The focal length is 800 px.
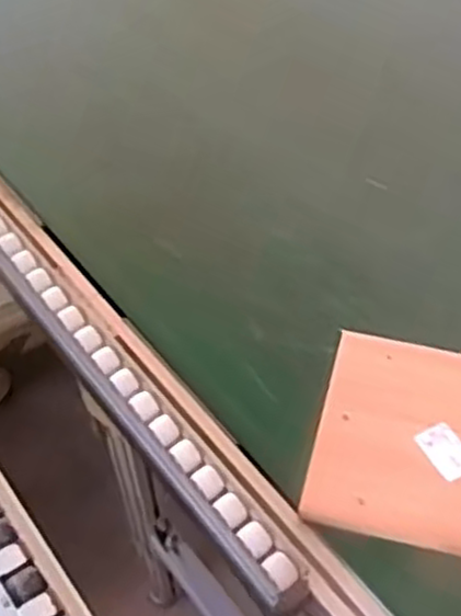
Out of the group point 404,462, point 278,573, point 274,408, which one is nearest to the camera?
point 278,573

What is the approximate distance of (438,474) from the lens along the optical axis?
0.786m

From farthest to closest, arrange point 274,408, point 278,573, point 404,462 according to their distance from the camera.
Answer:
point 274,408 > point 404,462 > point 278,573

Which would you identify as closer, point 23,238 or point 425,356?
point 425,356

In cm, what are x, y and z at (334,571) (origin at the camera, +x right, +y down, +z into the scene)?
(9.7, 24.5, 73.4)

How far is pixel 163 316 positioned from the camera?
97.9 cm

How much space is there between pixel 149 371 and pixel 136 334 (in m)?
0.083

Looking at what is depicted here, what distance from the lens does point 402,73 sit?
136.3cm

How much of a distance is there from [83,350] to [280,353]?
0.793 feet

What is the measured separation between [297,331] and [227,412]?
145 millimetres

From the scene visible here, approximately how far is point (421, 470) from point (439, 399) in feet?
0.280

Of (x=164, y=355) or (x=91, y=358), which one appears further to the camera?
(x=164, y=355)

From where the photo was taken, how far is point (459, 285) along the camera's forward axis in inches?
37.97

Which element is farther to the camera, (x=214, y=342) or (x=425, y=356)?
(x=214, y=342)

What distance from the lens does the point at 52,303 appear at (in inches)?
35.66

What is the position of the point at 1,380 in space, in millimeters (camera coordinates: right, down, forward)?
(-476, 153, 1709)

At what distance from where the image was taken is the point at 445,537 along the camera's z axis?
2.463 feet

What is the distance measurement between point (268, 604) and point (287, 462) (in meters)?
0.194

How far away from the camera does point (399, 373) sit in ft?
2.797

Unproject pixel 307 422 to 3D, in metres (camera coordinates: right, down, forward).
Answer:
(0.087, 0.130, 0.897)

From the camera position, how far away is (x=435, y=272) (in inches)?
38.73

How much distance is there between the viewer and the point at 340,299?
99.1 cm

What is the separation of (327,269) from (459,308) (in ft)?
0.570
